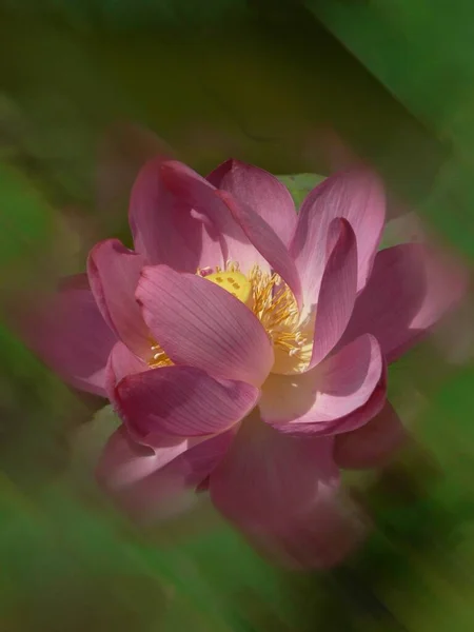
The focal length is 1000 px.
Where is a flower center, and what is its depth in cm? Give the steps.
Position in the image: (267, 311)
Edge pixels: (197, 273), (311, 336)
Span in pixels = √((311 − 197)² + (336 − 273)²) = 130 px
Physical span ≈ 6.8 cm
Depth = focal length × physical span / span in pixels = 1000 × 6.8 / 130 = 52.3 cm
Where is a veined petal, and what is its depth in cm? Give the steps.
Position in the image: (283, 495)
Edge pixels: (234, 440), (340, 558)
Span in pixels = √((340 − 234)² + (558 − 440)²) = 159 px
Physical span ≈ 7.3 cm
Depth = focal length × physical span / span in pixels = 1000 × 7.3 / 159 = 45.9 cm
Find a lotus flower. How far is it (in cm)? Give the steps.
Position in the image: (248, 346)
Edge pixels: (241, 529), (257, 169)
Span in pixels = √((257 − 241)² + (529 − 169)²) = 360 px
Physical span ≈ 17.1 cm
Depth = focal length × physical span / span in pixels = 1000 × 17.1 / 360 = 47.5 cm
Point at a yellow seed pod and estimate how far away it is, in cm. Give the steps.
Position in the image: (234, 285)
Edge pixels: (209, 274), (253, 299)
Span in pixels = √((253 − 209)² + (299 − 274)²) = 51 px
Physical span ≈ 2.6 cm
Depth = focal length × physical span / span in pixels = 1000 × 2.6 / 51 = 51.0 cm
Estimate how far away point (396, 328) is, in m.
0.48
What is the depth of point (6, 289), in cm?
51.7
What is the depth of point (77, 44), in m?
0.52
